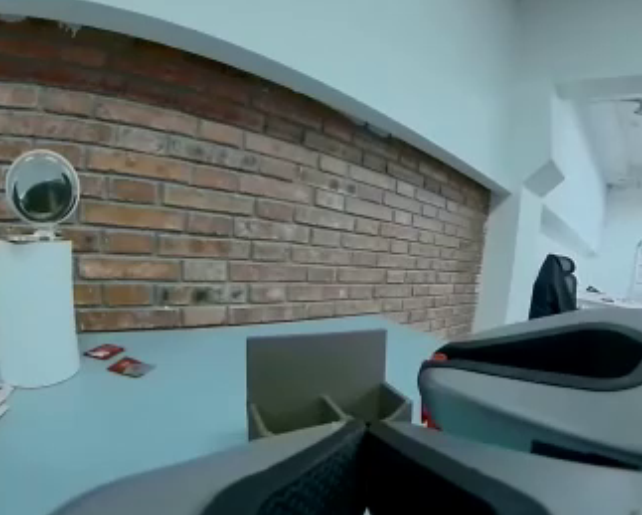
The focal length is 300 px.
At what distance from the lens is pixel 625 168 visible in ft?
11.85

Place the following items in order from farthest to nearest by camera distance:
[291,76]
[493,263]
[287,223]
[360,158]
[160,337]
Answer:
[493,263], [360,158], [287,223], [291,76], [160,337]

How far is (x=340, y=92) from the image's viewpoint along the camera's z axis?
2.464 ft

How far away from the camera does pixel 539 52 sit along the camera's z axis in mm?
1331

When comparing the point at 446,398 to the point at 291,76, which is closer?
the point at 446,398

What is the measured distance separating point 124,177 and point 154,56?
288 millimetres

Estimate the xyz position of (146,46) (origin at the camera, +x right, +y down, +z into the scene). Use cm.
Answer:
(-40.7, -48.2, 57.7)

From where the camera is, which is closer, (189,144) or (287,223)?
(189,144)

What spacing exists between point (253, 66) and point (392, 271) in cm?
80.9

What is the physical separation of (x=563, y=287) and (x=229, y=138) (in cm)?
244.1

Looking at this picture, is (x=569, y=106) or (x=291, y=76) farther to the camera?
(x=569, y=106)

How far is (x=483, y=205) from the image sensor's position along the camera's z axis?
4.899 ft

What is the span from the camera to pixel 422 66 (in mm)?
931

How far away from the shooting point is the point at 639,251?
378.1cm

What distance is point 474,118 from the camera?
45.40 inches

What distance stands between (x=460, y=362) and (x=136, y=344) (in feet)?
2.11

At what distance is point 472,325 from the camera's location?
5.111ft

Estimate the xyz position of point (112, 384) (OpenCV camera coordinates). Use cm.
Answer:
(-32.5, 18.7, 39.6)

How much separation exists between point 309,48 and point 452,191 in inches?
36.07

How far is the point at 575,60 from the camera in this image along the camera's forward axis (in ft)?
3.85

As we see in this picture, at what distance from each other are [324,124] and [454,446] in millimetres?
926

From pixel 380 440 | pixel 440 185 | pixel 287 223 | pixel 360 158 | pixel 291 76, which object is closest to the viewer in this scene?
pixel 380 440

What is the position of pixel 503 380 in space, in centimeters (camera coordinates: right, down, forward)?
(5.9, 4.0, 8.2)
